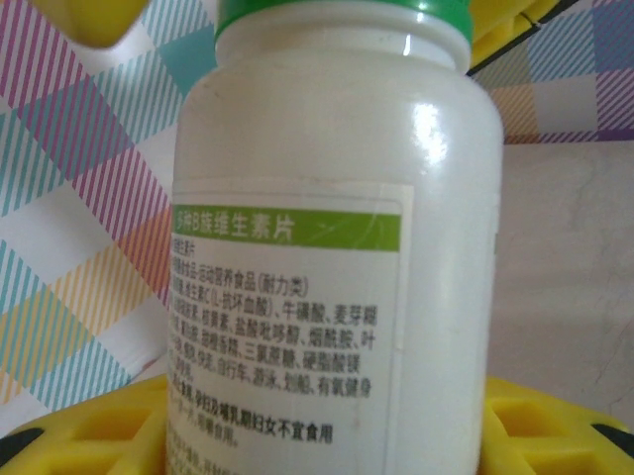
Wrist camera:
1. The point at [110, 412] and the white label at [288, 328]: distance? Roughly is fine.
approx. 45 millimeters
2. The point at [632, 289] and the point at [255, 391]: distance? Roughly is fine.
approx. 405 millimeters
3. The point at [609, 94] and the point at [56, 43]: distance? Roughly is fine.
approx. 726 millimeters
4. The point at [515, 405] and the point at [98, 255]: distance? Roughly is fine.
approx. 509 millimeters
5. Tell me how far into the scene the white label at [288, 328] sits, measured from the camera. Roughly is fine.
approx. 42 millimeters
